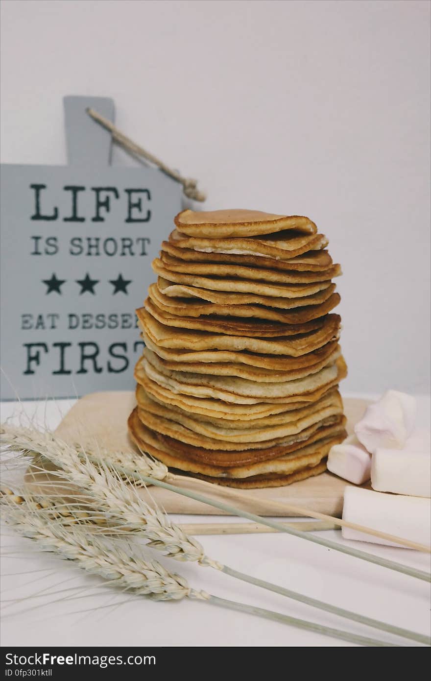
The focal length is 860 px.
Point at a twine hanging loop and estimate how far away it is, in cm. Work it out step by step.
Location: (150, 157)
Endpoints: (85, 109), (204, 199)
Size in pixels = sqrt((204 - 85)^2 + (199 - 109)^2) = 149 px
Actual size ≈ 9.3 cm
Distance from the camera = focal length * actual size / size in pixels = 860 * 9.3 / 149 = 53.7 cm
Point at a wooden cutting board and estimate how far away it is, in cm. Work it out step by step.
Location: (113, 435)
Endpoints: (61, 424), (342, 498)
Size in pixels = sqrt((342 - 61)^2 + (498 - 424)^2) = 291 px
Actual size ≈ 14.4 cm
Distance from the camera = focal length * actual size / size in pixels = 860 * 14.4 / 291 = 42.6 cm
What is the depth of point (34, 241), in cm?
52.5
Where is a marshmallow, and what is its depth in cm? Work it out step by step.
Location: (386, 515)
Endpoints: (343, 509), (430, 523)
Size in pixels = sqrt((430 - 343)^2 + (523 - 509)^2) = 88 px
Actual size ≈ 3.6 cm
Distance from the camera = focal length * actual size / size in pixels = 860 * 3.6 / 88 = 35.2 cm
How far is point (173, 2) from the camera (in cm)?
52.7
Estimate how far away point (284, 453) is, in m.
0.382
